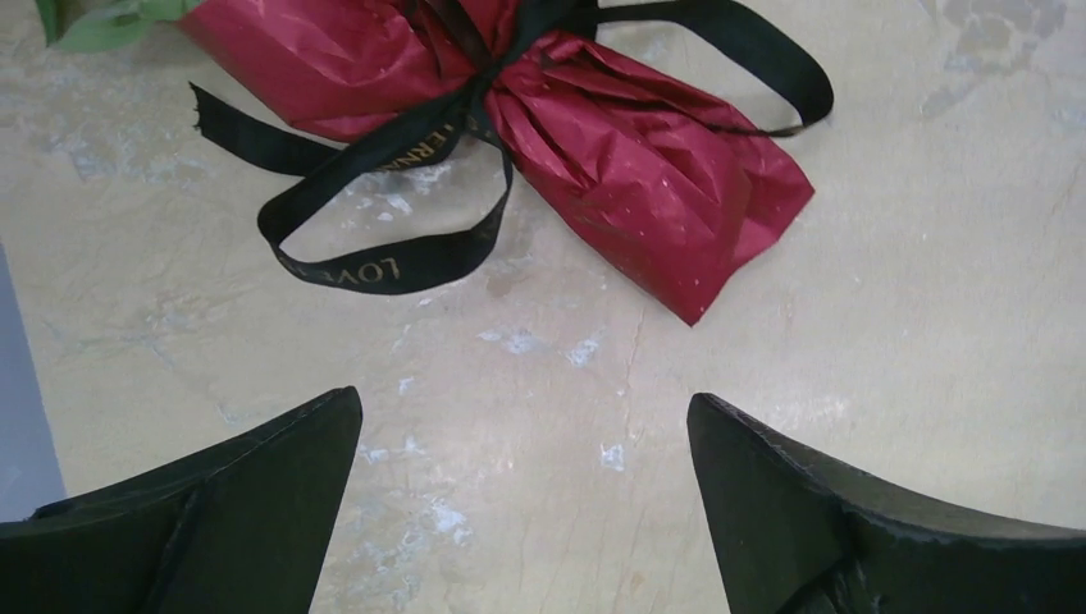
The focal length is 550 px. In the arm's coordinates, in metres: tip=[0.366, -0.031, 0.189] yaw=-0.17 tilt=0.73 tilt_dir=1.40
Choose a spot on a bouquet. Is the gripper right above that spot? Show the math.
Bouquet: pixel (602, 141)
Spot straight below the gripper: (534, 317)
Gap right in the picture: about 0.030 m
Gap up in the picture: about 0.088 m
Picture right, in the arm's axes = (cos(yaw), sin(yaw)) = (cos(-0.17), sin(-0.17)) = (0.986, -0.169)
Picture up, in the arm's axes = (-sin(yaw), cos(yaw)) = (0.169, 0.986)
Move = gap right * picture right + gap up * picture up = 0.030 * (0.986, -0.169) + 0.088 * (0.169, 0.986) = (0.044, 0.082) m
Goal = tip + move = (0.366, -0.031) + (0.044, 0.082) = (0.410, 0.051) m
Length of the move = sqrt(0.044^2 + 0.082^2) = 0.093 m
Lined up (within 0.02 m)? 0.093 >= 0.02, so no
